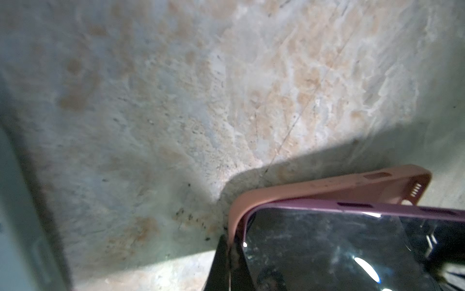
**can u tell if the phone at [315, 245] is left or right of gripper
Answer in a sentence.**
Relative to my fingers, the phone at [315, 245] is on my right.

